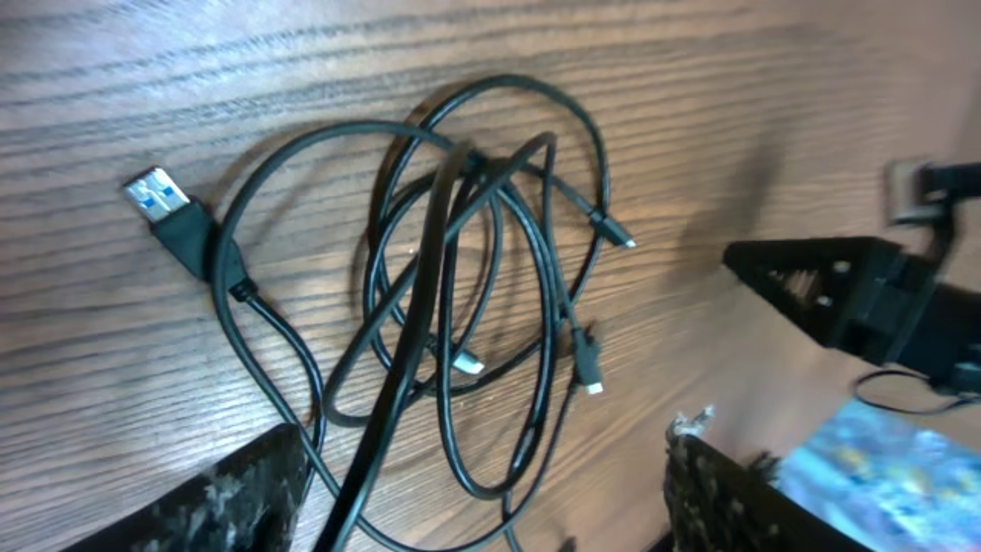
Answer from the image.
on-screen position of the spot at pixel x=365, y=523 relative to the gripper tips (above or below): below
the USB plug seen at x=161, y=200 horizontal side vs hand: left
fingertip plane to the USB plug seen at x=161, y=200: 0.072 metres
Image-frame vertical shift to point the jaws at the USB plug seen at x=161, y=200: up
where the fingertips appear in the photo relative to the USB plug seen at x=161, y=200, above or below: below
